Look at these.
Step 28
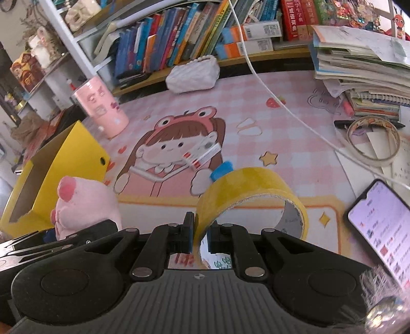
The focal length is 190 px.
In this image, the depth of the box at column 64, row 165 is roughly 26.0 cm.
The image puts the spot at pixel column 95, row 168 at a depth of 33.7 cm.
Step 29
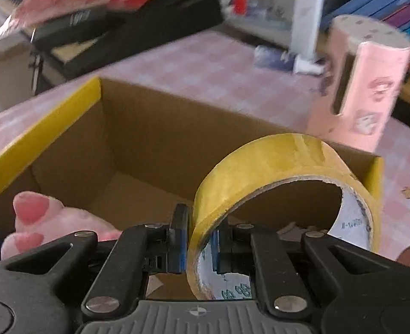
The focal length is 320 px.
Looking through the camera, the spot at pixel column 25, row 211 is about 16.2 cm away.
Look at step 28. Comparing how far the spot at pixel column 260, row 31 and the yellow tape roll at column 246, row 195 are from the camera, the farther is the spot at pixel column 260, row 31.
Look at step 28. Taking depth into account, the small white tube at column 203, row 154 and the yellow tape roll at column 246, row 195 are 17.7 cm apart.
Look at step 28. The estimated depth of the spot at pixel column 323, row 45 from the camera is 17.9 cm.
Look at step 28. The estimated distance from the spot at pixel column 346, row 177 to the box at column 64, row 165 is 41.0 cm.
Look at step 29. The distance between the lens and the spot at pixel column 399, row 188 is 32.1 cm.
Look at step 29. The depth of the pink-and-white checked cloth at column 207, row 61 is 51.1 cm.
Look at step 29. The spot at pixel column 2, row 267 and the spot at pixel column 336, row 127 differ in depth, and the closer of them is the spot at pixel column 2, row 267.
